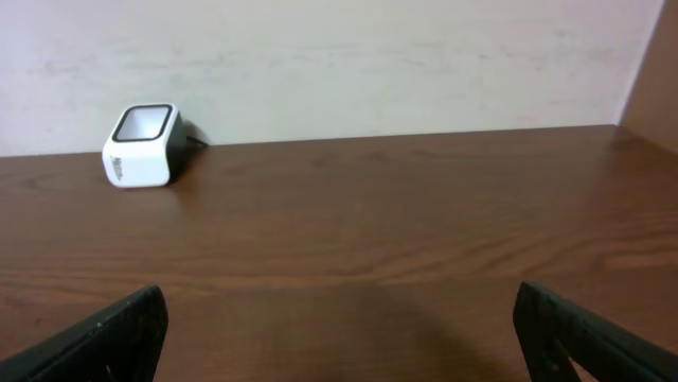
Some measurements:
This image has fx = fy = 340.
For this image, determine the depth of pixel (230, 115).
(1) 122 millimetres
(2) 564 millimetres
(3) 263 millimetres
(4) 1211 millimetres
(2) 564 millimetres
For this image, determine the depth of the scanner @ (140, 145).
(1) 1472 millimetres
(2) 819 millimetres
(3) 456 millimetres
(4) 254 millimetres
(3) 456 millimetres
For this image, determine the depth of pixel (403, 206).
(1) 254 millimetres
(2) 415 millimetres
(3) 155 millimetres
(2) 415 millimetres
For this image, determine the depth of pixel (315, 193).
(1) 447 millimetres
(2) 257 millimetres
(1) 447 millimetres
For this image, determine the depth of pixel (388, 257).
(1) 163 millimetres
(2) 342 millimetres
(2) 342 millimetres
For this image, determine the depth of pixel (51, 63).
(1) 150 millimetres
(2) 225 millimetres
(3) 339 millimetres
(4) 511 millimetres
(4) 511 millimetres
